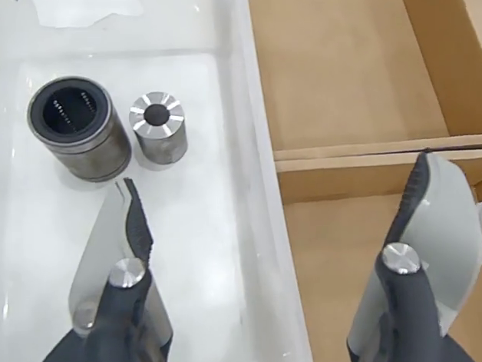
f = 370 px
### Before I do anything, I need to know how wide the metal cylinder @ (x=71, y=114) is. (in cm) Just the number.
4.9

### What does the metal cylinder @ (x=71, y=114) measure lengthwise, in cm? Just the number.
7.8

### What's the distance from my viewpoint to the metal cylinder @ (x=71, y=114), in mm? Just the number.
265

